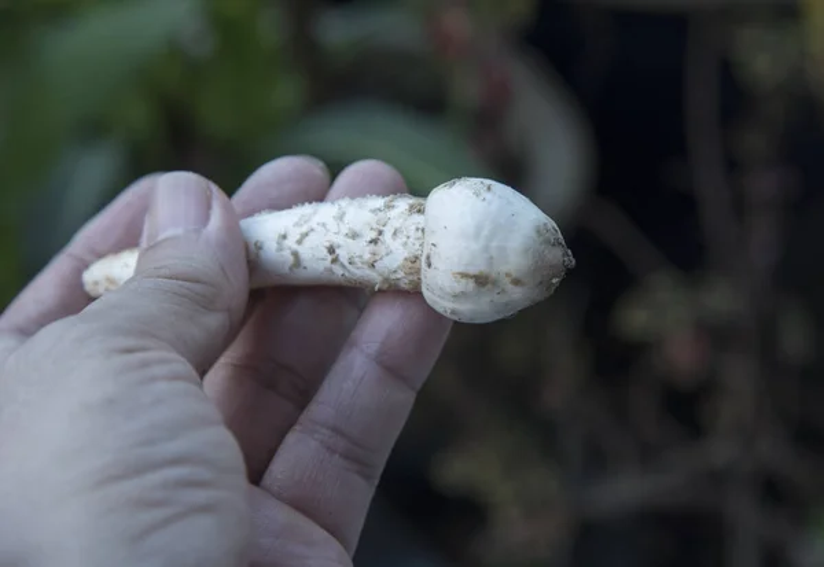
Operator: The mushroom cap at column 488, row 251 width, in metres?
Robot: 0.037 m.
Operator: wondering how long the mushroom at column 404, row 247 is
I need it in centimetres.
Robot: 12.5 cm.
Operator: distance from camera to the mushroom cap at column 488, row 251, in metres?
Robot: 0.323 m.
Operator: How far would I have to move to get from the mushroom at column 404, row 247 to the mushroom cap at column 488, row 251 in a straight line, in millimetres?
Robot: 30 mm.
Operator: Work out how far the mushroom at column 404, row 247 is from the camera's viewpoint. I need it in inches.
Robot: 13.6 in.
